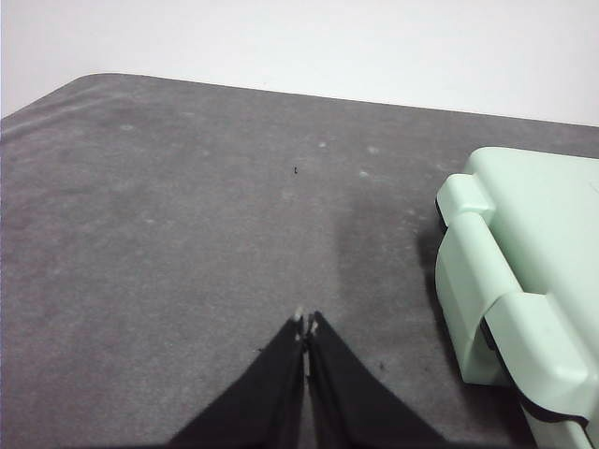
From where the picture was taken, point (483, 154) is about 316 millimetres away.
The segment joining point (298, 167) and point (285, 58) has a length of 271 millimetres.
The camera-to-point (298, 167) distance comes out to 466 millimetres.
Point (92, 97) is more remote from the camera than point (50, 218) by 247 millimetres.
